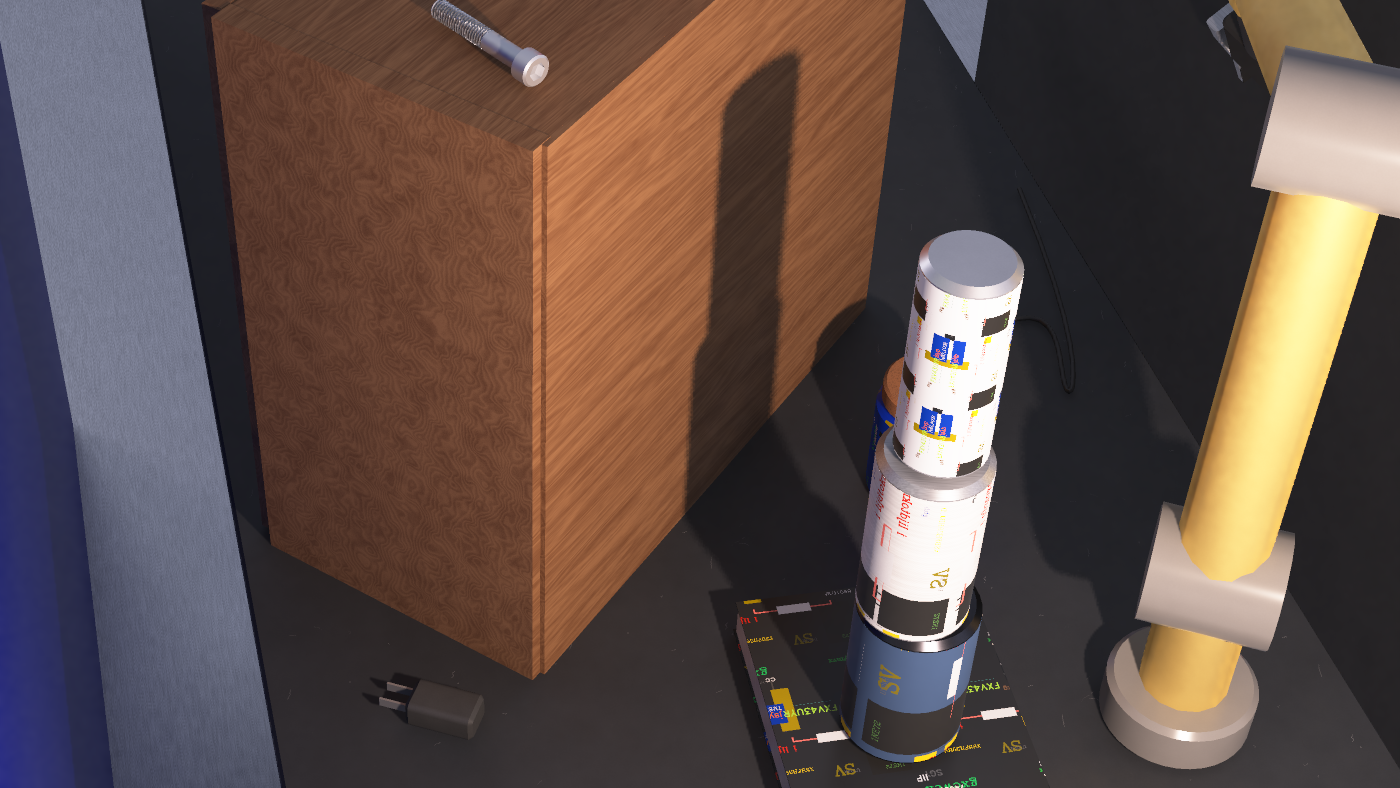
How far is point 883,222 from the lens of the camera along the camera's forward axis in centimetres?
179.2

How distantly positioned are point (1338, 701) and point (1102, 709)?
15.7cm

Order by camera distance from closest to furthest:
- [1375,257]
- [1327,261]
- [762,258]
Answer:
[1327,261] → [762,258] → [1375,257]

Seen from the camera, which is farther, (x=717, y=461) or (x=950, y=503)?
(x=717, y=461)

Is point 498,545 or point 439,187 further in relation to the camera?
point 498,545

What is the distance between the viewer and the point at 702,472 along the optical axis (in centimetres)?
154.4

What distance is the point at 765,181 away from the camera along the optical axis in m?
1.435

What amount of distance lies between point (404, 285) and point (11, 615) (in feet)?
0.915

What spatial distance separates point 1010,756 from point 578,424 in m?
0.331

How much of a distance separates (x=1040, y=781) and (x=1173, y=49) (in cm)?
90.1

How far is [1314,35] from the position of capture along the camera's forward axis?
1.215 meters

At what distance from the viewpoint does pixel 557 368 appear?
1272 mm

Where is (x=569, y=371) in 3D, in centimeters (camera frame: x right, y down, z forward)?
(-7.4, -1.3, 128.8)

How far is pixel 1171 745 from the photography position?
4.556ft

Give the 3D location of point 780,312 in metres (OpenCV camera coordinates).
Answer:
(0.055, -0.056, 1.555)

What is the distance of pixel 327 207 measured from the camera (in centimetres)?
126.6

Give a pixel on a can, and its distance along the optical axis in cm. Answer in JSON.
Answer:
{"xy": [907, 689], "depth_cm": 131.4}

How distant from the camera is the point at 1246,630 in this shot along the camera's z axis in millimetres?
1323
